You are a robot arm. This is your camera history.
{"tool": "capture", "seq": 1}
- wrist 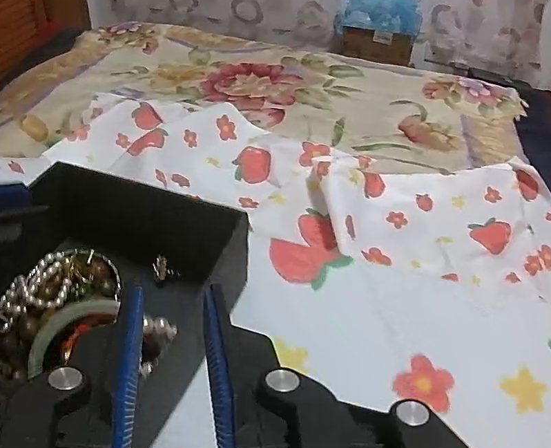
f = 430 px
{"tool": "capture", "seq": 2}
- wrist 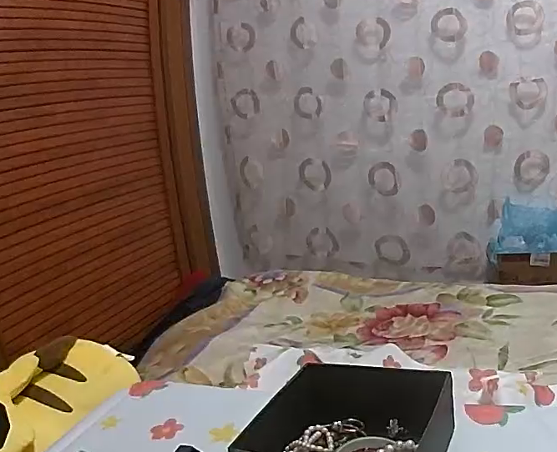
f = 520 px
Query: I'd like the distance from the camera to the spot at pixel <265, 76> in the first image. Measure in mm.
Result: 1101 mm
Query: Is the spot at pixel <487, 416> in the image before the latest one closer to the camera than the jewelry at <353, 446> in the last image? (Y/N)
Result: Y
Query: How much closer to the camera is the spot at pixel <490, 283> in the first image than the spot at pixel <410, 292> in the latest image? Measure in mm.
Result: 878 mm
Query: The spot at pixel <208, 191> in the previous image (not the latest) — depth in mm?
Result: 692 mm
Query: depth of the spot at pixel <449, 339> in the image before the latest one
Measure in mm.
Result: 225 mm
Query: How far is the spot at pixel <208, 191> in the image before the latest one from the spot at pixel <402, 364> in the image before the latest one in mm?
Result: 527 mm
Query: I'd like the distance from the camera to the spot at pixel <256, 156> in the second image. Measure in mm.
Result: 2460 mm
